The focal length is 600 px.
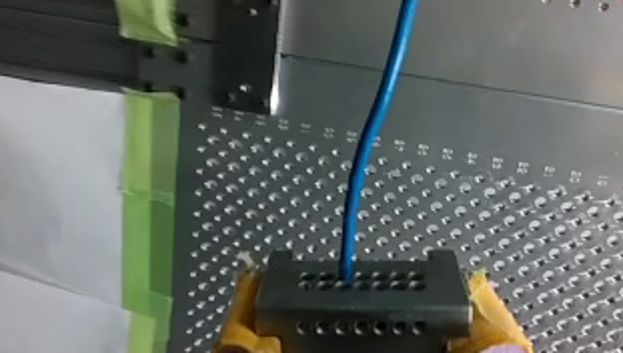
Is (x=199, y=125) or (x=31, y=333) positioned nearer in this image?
(x=199, y=125)

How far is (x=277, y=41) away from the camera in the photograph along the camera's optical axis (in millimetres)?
495

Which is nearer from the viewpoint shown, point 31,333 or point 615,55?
point 615,55

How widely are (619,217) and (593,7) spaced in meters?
0.16

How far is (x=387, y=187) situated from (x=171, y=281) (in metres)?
0.23

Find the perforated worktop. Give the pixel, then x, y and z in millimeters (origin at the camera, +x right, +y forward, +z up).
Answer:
(575,253), at (213, 473, -62)

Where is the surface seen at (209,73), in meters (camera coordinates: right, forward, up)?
(-0.085, 0.521, 0.086)

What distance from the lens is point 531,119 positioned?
0.46 metres

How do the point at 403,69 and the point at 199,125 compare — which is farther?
the point at 199,125

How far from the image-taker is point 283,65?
502 millimetres

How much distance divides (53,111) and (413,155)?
328 millimetres

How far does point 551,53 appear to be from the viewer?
17.54 inches

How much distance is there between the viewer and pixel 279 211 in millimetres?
534

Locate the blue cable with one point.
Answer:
[369, 149]

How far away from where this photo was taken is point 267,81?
1.654 ft

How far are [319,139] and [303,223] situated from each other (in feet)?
0.25

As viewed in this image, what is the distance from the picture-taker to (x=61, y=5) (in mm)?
549

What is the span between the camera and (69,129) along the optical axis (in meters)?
0.57

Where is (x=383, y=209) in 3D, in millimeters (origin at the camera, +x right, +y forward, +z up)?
(61, 508, -28)
